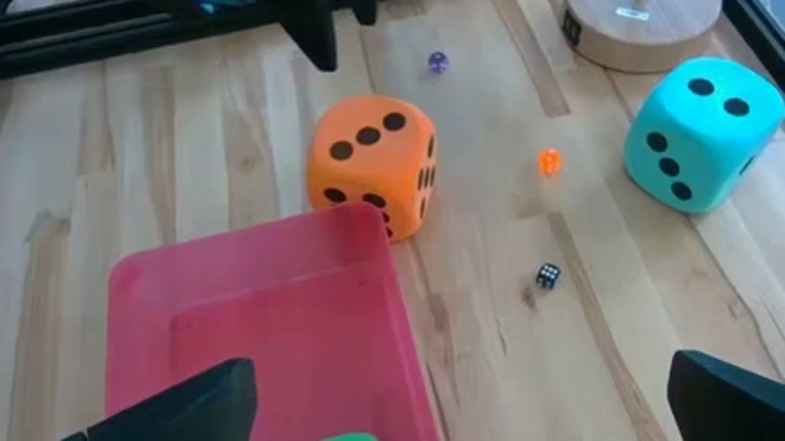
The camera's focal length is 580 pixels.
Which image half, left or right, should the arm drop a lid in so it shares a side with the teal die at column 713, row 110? Right
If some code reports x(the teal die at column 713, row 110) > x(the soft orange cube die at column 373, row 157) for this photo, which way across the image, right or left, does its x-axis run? Right
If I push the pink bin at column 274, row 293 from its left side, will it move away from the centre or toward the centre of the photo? Toward the centre
